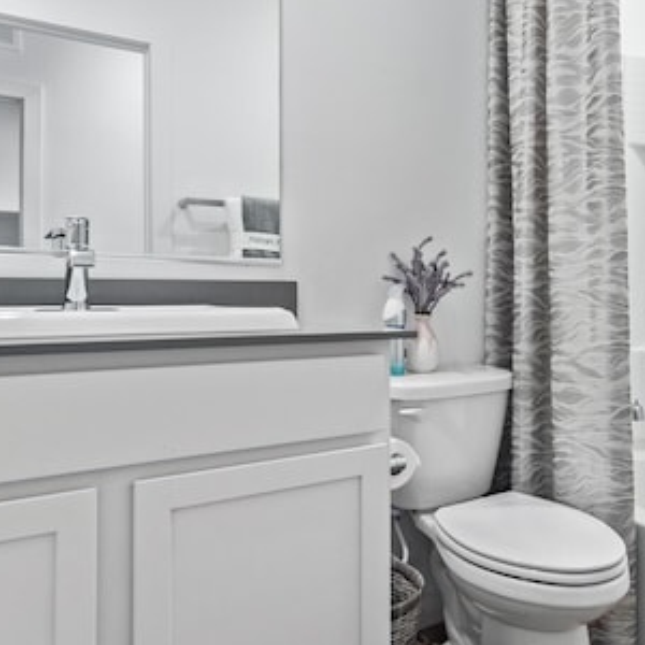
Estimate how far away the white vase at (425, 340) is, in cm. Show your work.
Edge pixels: (421, 314), (423, 373)
Physical span ≈ 15.3 cm
Apparent span = √((423 − 421)² + (373 − 314)²) = 59 px
Focal length ≈ 680 px
Distance = focal length × physical span ÷ apparent span = 680 × 15.3 ÷ 59 = 176.3 cm
